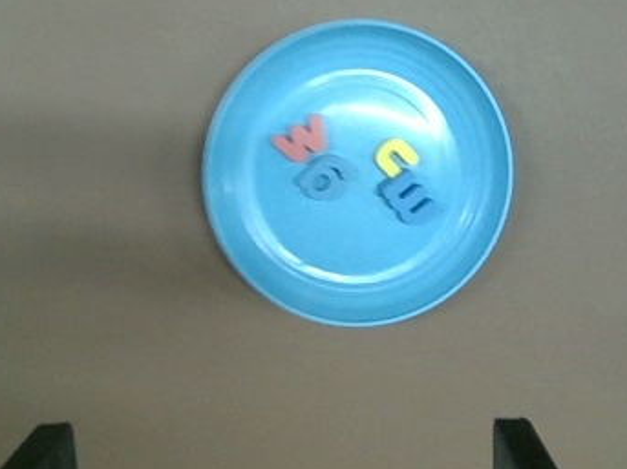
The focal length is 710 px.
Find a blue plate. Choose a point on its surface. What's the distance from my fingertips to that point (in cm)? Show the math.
Where the fingertips would meet: pixel (286, 429), depth ~ 16.4 cm
Blue plate: pixel (359, 152), depth ~ 47.1 cm
Forward = object depth - fingertip depth = 47.1 - 16.4 = 30.7 cm
Right of the fingertips ~ 2.8 cm
Down from the fingertips ~ -7.3 cm
Total distance = sqrt(forward**2 + right**2 + down**2) = sqrt(30.7**2 + 2.8**2 + (-7.3)**2) = 31.7 cm
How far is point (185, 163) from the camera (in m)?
0.472
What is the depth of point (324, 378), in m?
0.492
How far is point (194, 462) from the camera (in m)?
0.495
